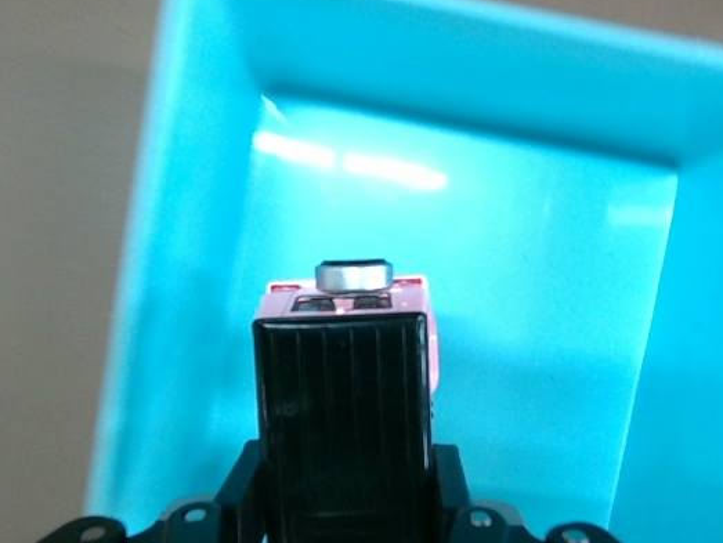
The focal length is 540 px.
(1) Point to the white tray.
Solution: The camera can't see the white tray from here.
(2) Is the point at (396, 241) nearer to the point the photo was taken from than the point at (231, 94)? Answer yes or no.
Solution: No
